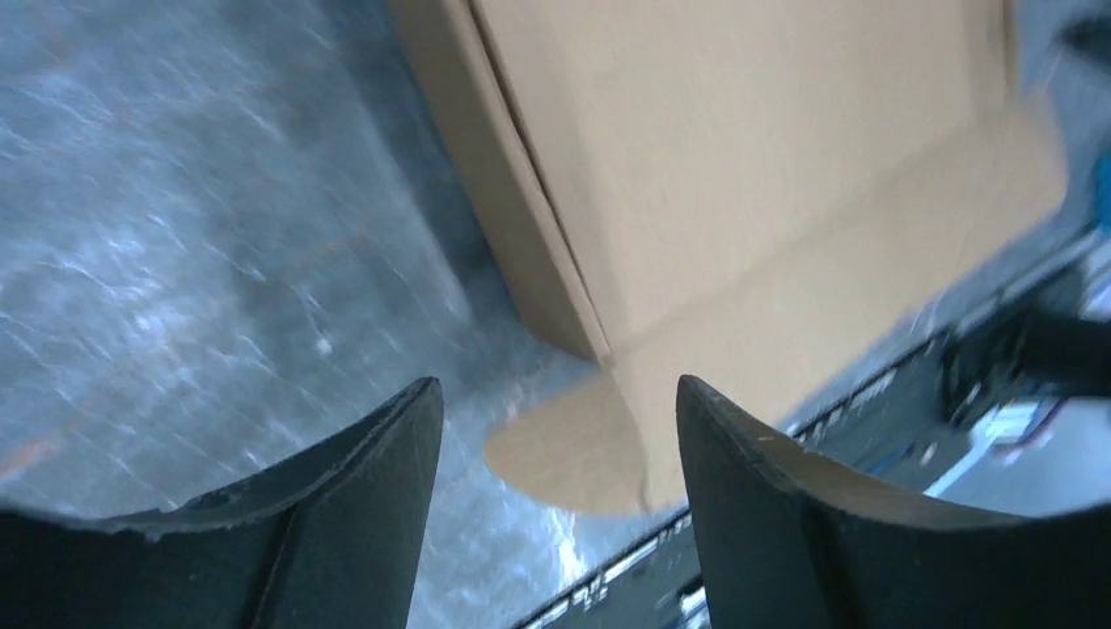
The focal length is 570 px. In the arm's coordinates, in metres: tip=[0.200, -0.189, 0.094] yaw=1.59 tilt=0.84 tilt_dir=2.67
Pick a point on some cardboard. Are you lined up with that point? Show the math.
Cardboard: pixel (781, 157)
Spot straight below the gripper: (458, 331)
Offset right in the picture ≈ 0.105 m
Offset up in the picture ≈ 0.065 m
Picture right, in the arm's axes = (cos(yaw), sin(yaw)) = (cos(1.59), sin(1.59)) = (-0.019, 1.000)
Picture up, in the arm's axes = (-sin(yaw), cos(yaw)) = (-1.000, -0.019)
Move = offset right × picture right + offset up × picture up = 0.105 × (-0.019, 1.000) + 0.065 × (-1.000, -0.019) = (-0.067, 0.104) m
Target = tip + move = (0.200, -0.189) + (-0.067, 0.104) = (0.133, -0.085) m
Length of the move = √((-0.067)² + 0.104²) = 0.124 m
Lined up (within 0.02 m)? 0.124 ≥ 0.02, so no
